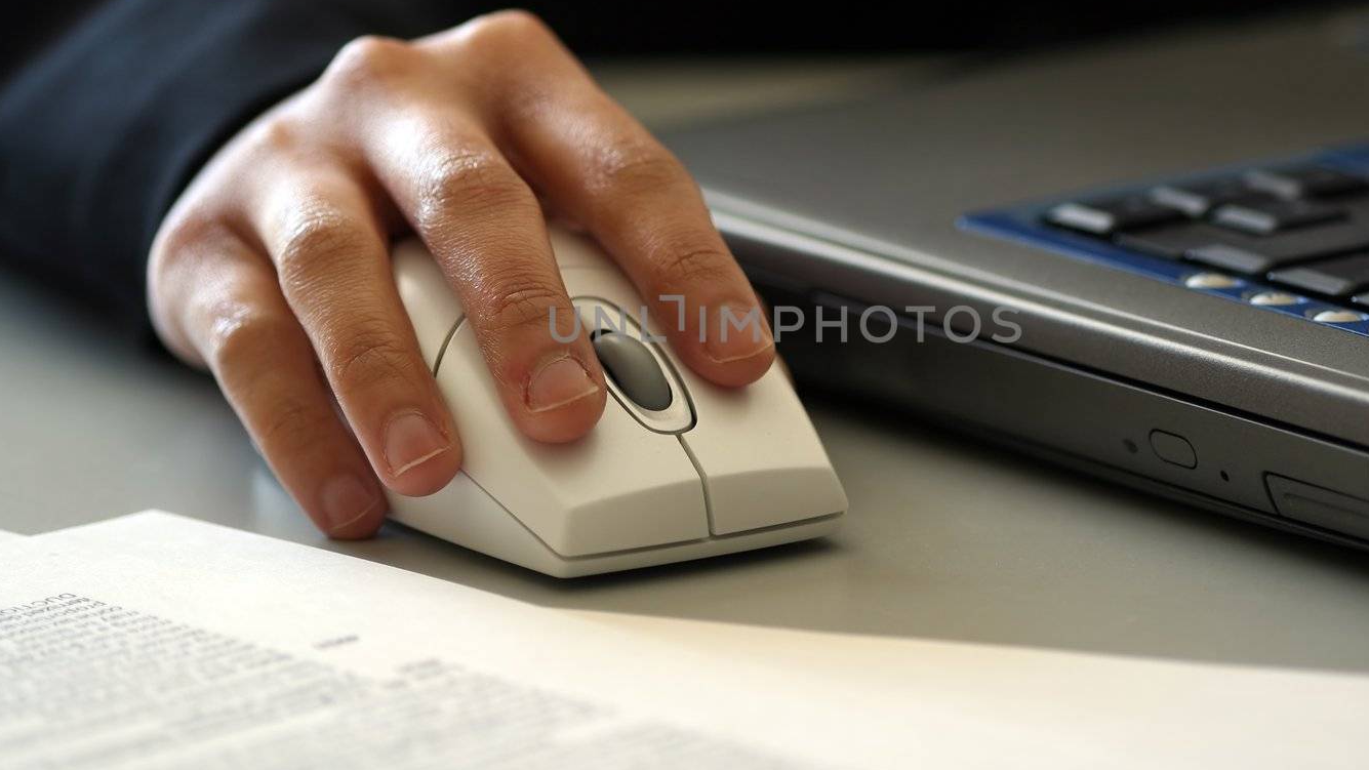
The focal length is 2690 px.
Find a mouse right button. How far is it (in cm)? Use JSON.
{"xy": [759, 455], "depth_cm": 46.1}
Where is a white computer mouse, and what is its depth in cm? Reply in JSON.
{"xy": [630, 458], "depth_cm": 45.4}
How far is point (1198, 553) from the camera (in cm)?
46.5
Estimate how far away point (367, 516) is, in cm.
47.2
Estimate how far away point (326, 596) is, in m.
0.45
